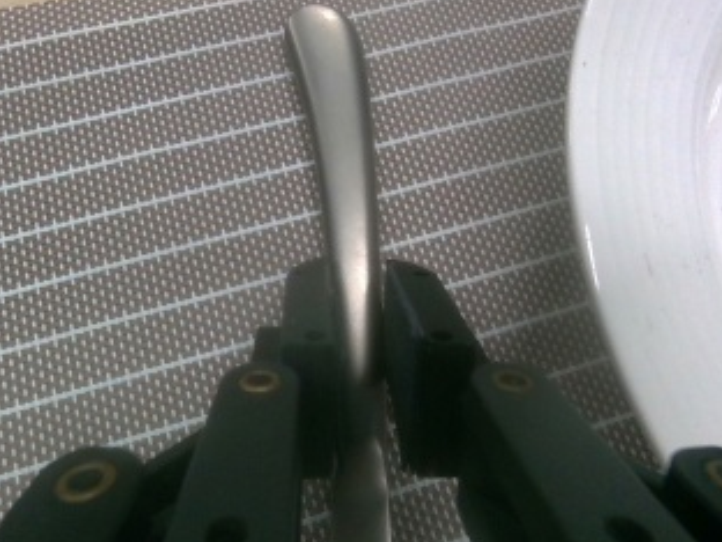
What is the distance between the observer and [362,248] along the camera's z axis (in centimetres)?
9.3

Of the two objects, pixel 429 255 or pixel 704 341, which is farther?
pixel 429 255

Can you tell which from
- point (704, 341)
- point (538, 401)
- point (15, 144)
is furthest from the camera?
point (15, 144)

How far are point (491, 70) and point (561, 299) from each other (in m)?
0.061

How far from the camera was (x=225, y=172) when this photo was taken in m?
0.116

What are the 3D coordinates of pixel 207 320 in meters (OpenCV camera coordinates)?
(-0.034, 0.011, 0.107)

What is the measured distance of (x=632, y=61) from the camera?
99mm

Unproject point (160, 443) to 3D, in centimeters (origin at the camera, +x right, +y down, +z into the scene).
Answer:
(-4.1, 3.6, 10.0)

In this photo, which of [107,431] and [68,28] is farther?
[68,28]

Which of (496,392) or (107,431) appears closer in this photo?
(496,392)

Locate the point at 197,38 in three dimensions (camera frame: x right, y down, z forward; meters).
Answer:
(-0.041, -0.059, 0.123)

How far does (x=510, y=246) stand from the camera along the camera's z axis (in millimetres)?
121

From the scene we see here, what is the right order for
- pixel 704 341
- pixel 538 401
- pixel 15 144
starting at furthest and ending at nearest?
pixel 15 144
pixel 704 341
pixel 538 401

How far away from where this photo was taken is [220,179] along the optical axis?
115 mm

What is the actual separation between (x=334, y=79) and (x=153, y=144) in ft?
0.155

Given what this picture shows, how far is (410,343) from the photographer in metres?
0.077

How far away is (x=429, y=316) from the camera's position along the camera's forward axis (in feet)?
0.261

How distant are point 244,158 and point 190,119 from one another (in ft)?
0.055

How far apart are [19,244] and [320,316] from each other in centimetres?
7.6

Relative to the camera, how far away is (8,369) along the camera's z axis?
0.099 meters

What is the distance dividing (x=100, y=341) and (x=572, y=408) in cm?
9.1

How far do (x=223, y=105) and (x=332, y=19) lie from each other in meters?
0.033

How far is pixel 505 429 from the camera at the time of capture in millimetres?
63
